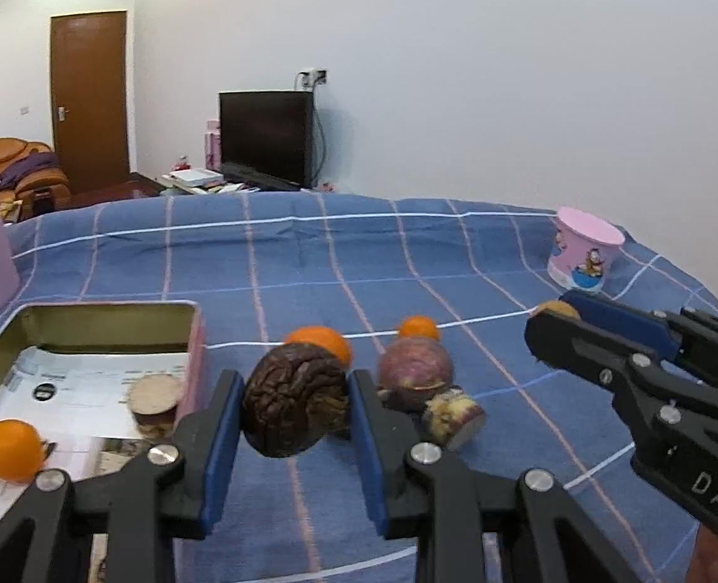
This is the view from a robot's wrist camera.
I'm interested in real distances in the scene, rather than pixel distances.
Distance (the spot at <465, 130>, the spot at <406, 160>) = 0.289 metres.
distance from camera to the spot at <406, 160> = 1.419 metres.
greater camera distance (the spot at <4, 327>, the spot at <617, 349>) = The spot at <4, 327>.
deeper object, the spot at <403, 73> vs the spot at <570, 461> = The spot at <403, 73>.
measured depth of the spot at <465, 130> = 1.208 metres.
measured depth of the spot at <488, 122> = 1.142 metres.
